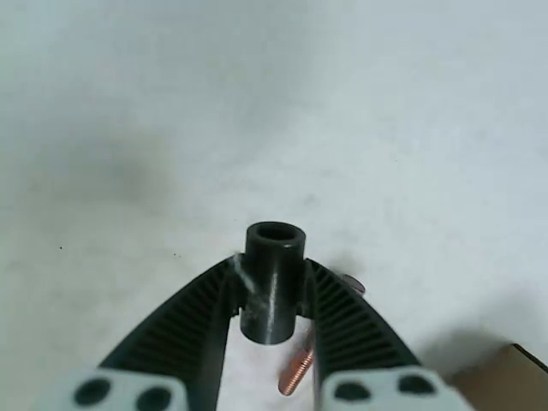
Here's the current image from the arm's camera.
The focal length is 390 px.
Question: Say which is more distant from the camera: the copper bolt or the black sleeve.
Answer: It would be the copper bolt.

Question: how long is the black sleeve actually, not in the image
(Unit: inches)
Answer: 1.6 inches end to end.

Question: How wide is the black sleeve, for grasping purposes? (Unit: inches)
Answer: My estimate is 0.7 inches.

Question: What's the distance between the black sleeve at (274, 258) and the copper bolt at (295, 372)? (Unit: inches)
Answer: The distance is about 4.1 inches.

